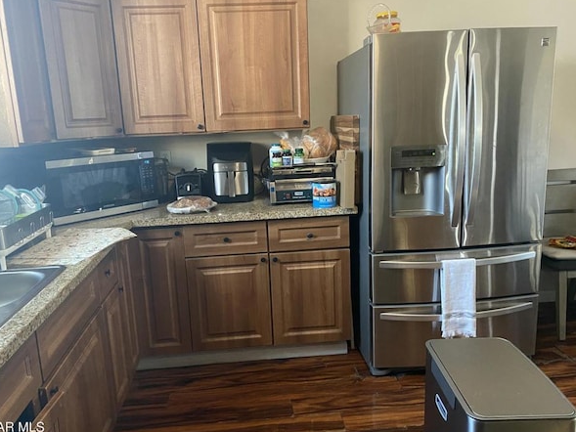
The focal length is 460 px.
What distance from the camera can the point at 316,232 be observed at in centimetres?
253

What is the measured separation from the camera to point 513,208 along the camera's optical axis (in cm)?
240

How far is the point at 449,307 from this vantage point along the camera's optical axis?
2.40 m

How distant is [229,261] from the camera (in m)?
2.50

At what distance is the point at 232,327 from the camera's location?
259 cm

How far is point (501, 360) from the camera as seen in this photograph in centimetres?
160

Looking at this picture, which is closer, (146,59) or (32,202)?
(32,202)

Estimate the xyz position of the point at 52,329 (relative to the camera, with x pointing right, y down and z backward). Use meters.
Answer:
(-0.72, 0.35, -1.40)

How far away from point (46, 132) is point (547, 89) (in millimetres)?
2411

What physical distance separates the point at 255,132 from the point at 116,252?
47.1 inches

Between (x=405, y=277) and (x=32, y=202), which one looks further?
(x=405, y=277)

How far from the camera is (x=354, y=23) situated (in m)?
2.91

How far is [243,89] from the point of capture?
2571 millimetres

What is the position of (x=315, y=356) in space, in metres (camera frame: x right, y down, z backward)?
(0.16, 0.83, -2.74)

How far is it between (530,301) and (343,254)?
103 centimetres

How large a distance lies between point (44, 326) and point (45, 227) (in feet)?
2.45

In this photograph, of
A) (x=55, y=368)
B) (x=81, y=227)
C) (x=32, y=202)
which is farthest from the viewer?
(x=81, y=227)

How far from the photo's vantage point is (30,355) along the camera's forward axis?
1243 millimetres

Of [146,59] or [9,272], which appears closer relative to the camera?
[9,272]

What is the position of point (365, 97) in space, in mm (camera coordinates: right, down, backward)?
(381, -586, -2295)

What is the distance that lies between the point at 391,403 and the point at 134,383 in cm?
136

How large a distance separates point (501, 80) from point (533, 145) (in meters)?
0.37

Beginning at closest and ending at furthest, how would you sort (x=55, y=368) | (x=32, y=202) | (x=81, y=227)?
(x=55, y=368) → (x=32, y=202) → (x=81, y=227)
